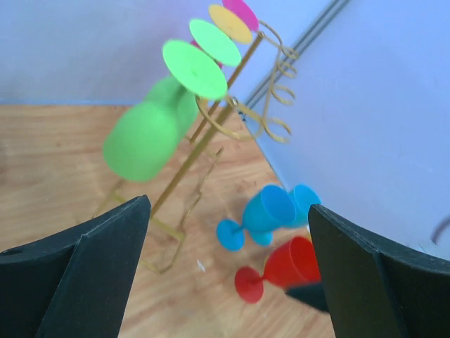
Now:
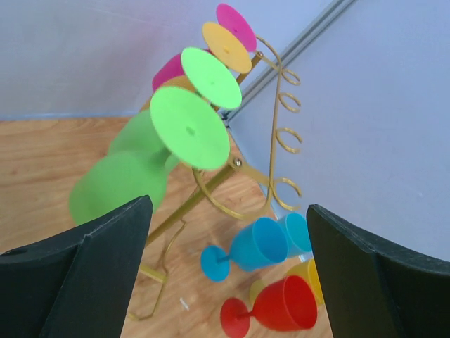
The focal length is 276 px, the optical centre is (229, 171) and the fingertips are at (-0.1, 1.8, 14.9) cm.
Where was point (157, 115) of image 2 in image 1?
[168, 57]
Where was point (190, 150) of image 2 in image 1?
[194, 83]
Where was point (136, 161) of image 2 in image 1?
[155, 107]
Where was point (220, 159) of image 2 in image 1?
[217, 94]
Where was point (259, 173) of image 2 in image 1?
[254, 114]
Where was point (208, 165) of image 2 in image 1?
[207, 94]
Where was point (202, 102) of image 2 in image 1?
[206, 56]
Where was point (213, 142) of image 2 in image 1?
[213, 83]
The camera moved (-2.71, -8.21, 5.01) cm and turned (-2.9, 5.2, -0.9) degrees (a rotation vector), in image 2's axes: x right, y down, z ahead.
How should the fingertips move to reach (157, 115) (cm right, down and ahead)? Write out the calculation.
In image 1: (168, 57)
Lens distortion: small
Without the rotation = (168, 57) rotated by (2.9, -5.2, 0.9) degrees = (141, 36)
Disparity in y = 36 − 115 = -79 px
Pixels from centre = 36 − 171 = -135 px
Depth = (focal length × move down − pixels from centre × move ahead) / disparity = (276 × (-8.21) − (-135) × 5.01) / (-79) = (-2265.96 − (-676.35)) / (-79) = -1589.61 / (-79) = 20.1 cm
Right of the camera = (x − centre x) × depth / focal length = (157 − 229) × 20.1 / 276 = -5.2 cm
Down from the camera = (y − centre y) × depth / focal length = (115 − 171) × 20.1 / 276 = -4.1 cm
Offset = (right, down, depth) − fingertips = (-5.2, -4.1, 20.1) − (-0.1, 1.8, 14.9) = (-5.1, -5.9, 5.2) cm
Between the fingers? no
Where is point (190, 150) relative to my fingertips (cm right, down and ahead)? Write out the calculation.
In image 1: (194, 83)
Lens distortion: small
Without the rotation = (194, 83) rotated by (2.9, -5.2, 0.9) degrees = (169, 65)
Disparity in y = 65 − 150 = -85 px
Pixels from centre = 65 − 171 = -106 px
Depth = (focal length × move down − pixels from centre × move ahead) / disparity = (276 × (-8.21) − (-106) × 5.01) / (-85) = (-2265.96 − (-531.06)) / (-85) = -1734.9 / (-85) = 20.4 cm
Right of the camera = (x − centre x) × depth / focal length = (190 − 229) × 20.4 / 276 = -2.9 cm
Down from the camera = (y − centre y) × depth / focal length = (150 − 171) × 20.4 / 276 = -1.6 cm
Offset = (right, down, depth) − fingertips = (-2.9, -1.6, 20.4) − (-0.1, 1.8, 14.9) = (-2.8, -3.4, 5.5) cm
Between the fingers? no
